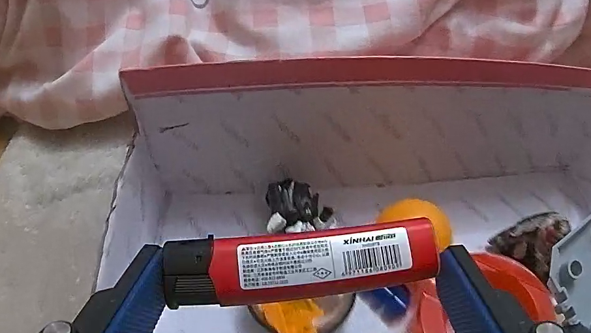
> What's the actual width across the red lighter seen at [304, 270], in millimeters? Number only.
18
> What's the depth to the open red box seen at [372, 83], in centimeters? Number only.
17.9
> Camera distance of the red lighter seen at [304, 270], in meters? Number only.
0.108
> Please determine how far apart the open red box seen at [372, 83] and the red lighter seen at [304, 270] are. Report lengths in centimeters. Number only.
10.0
